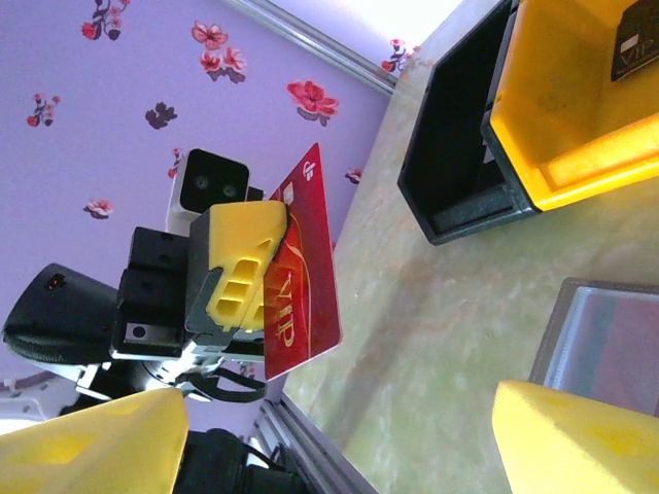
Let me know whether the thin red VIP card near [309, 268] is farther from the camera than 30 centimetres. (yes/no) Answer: No
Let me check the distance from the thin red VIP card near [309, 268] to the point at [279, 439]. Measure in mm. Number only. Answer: 537
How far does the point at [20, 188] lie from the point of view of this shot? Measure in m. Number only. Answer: 0.676
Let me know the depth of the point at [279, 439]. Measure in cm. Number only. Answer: 60.1
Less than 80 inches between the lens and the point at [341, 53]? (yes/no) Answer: Yes
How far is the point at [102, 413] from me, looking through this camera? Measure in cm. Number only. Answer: 7.7
